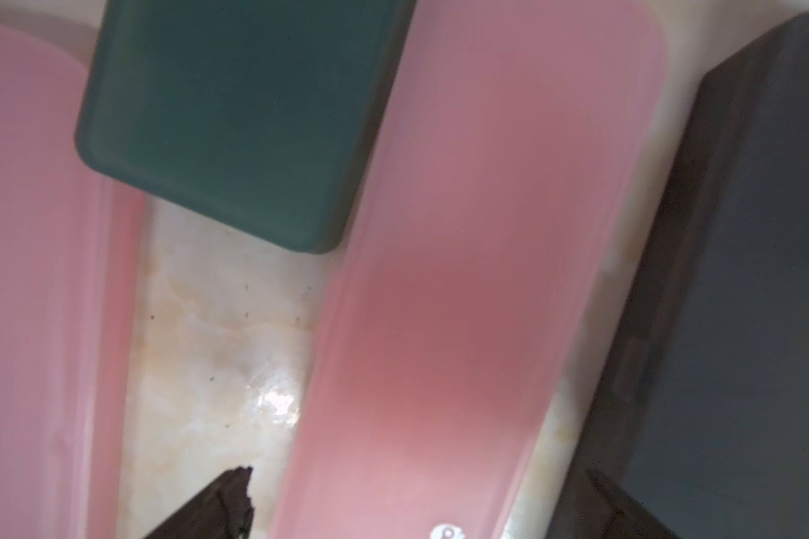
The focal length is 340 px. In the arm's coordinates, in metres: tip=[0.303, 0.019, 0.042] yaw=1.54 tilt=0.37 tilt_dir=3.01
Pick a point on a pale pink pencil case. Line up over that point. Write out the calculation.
Pale pink pencil case: at (469, 310)
Where the gripper would land: (406, 448)
Offset right in the image: about 0.022 m
Offset up in the image: about 0.044 m
Image right, in the arm's axes = (cos(yaw), sin(yaw)) = (cos(1.54), sin(1.54)) = (0.031, 1.000)
Image up, in the arm's axes = (-sin(yaw), cos(yaw)) = (-1.000, 0.031)
Move = offset right * image right + offset up * image up = 0.022 * (0.031, 1.000) + 0.044 * (-1.000, 0.031) = (-0.043, 0.023) m
Goal = tip + move = (0.303, 0.019) + (-0.043, 0.023) = (0.260, 0.042) m
Length of the move = sqrt((-0.043)^2 + 0.023^2) = 0.049 m
Lined up before moving (within 0.02 m)? 0.049 >= 0.02, so no
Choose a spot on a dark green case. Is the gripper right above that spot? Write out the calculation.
Dark green case: at (233, 110)
Where the gripper would land: (406, 448)
Offset right in the image: about -0.046 m
Offset up in the image: about 0.097 m
Image right, in the arm's axes = (cos(yaw), sin(yaw)) = (cos(1.54), sin(1.54)) = (0.031, 1.000)
Image up, in the arm's axes = (-sin(yaw), cos(yaw)) = (-1.000, 0.031)
Move = offset right * image right + offset up * image up = -0.046 * (0.031, 1.000) + 0.097 * (-1.000, 0.031) = (-0.098, -0.043) m
Goal = tip + move = (0.303, 0.019) + (-0.098, -0.043) = (0.205, -0.024) m
Length of the move = sqrt((-0.098)^2 + (-0.043)^2) = 0.107 m
Lined up (within 0.02 m)? 0.107 >= 0.02, so no
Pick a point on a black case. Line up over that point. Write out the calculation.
Black case: at (785, 258)
Where the gripper would land: (406, 448)
Offset right in the image: about 0.108 m
Offset up in the image: about 0.059 m
Image right, in the arm's axes = (cos(yaw), sin(yaw)) = (cos(1.54), sin(1.54)) = (0.031, 1.000)
Image up, in the arm's axes = (-sin(yaw), cos(yaw)) = (-1.000, 0.031)
Move = offset right * image right + offset up * image up = 0.108 * (0.031, 1.000) + 0.059 * (-1.000, 0.031) = (-0.056, 0.110) m
Goal = tip + move = (0.303, 0.019) + (-0.056, 0.110) = (0.247, 0.129) m
Length of the move = sqrt((-0.056)^2 + 0.110^2) = 0.123 m
Lined up before moving (within 0.02 m)? 0.123 >= 0.02, so no
